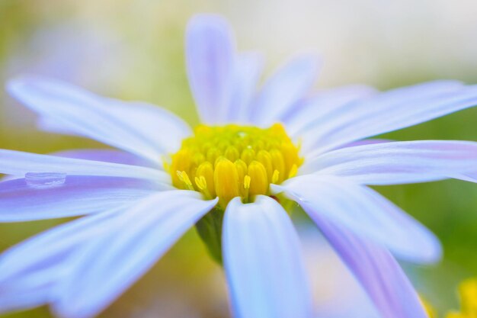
(1) Estimate the camera's range to the purple-tinged petal at pixel <103, 116>.
A. 272 mm
B. 124 mm
C. 56 mm
D. 596 mm
Solution: C. 56 mm
(2) Are the camera and the disc floret at pixel <234, 162> more than 30 mm apart?
A. No
B. Yes
Solution: B. Yes
(3) What is the depth value of the spot at pixel <347, 207>?
A. 94 mm
B. 40 mm
C. 61 mm
D. 144 mm
Solution: B. 40 mm
(4) Need depth of the spot at pixel <3, 159> from the camera.
A. 79 mm
B. 45 mm
Solution: B. 45 mm
(5) Distance of the disc floret at pixel <234, 162> relative to the purple-tinged petal at pixel <103, 116>?
Solution: 10 mm.
(6) Along the viewing direction, how far away is the spot at pixel <457, 158>?
A. 90 mm
B. 42 mm
Solution: B. 42 mm
(7) Estimate the distance from the camera to the spot at pixel <294, 168>.
A. 51 mm
B. 19 mm
C. 31 mm
Solution: A. 51 mm
